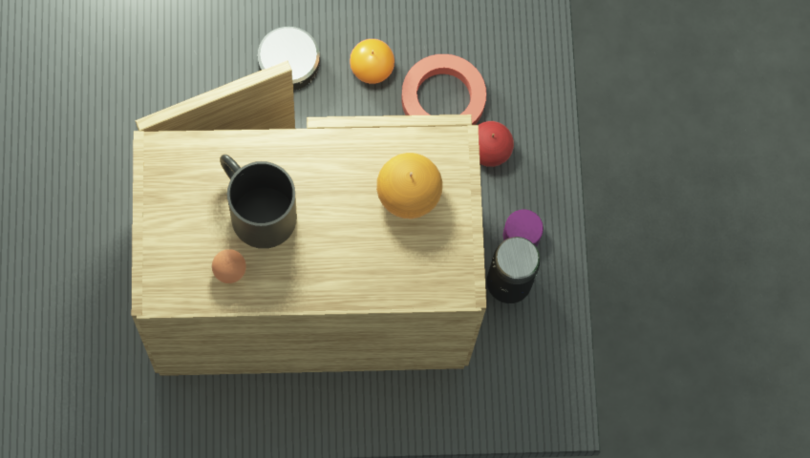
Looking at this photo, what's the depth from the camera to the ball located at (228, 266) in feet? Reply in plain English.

Estimated at 7.0 ft.

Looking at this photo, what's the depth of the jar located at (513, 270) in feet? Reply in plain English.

Estimated at 7.8 ft.

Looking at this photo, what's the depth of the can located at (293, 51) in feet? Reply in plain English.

Estimated at 8.4 ft.

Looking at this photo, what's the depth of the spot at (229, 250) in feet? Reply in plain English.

Estimated at 7.1 ft.

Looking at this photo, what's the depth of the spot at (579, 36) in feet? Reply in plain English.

Estimated at 11.7 ft.

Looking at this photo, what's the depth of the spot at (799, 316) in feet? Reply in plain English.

Estimated at 11.2 ft.

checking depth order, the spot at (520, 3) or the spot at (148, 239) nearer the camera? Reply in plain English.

The spot at (148, 239) sits closer.

